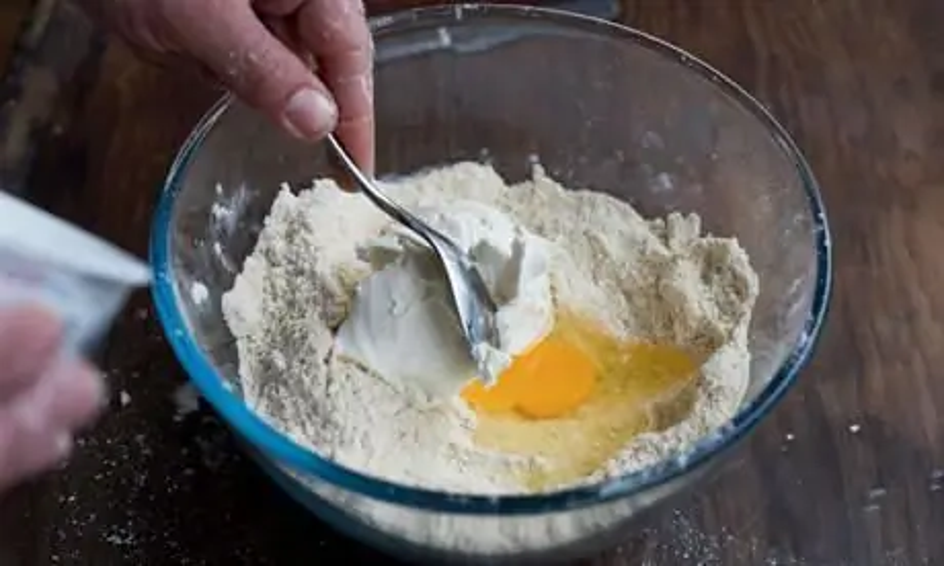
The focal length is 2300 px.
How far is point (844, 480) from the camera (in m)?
0.756
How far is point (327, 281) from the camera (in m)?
0.772
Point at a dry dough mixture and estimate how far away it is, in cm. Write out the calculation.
Position in the image: (581, 277)
Edges: (237, 343), (754, 298)
Apparent size = sqrt((754 - 237)^2 + (343 - 298)^2) = 519 px
Physical size ≈ 17.4 cm
Depth = focal length * physical size / apparent size = 2300 * 17.4 / 519 = 77.1 cm
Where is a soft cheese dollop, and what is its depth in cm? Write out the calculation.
Position in the image: (425, 308)
Edges: (341, 353), (548, 245)
Apparent size = sqrt((548 - 341)^2 + (353 - 245)^2) = 233 px
Physical size ≈ 7.6 cm
Depth = focal length * physical size / apparent size = 2300 * 7.6 / 233 = 75.0 cm
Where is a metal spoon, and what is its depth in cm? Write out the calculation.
Position in the image: (452, 265)
Edges: (333, 134), (497, 376)
Apparent size = sqrt((497 - 333)^2 + (376 - 134)^2) = 292 px
Physical size ≈ 9.5 cm
Depth = focal length * physical size / apparent size = 2300 * 9.5 / 292 = 74.8 cm
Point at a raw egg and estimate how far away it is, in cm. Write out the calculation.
Position in the image: (581, 398)
Edges: (475, 433), (698, 364)
Apparent size = sqrt((698 - 475)^2 + (433 - 364)^2) = 233 px
Physical size ≈ 7.6 cm
Depth = focal length * physical size / apparent size = 2300 * 7.6 / 233 = 75.0 cm
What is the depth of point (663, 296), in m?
0.777
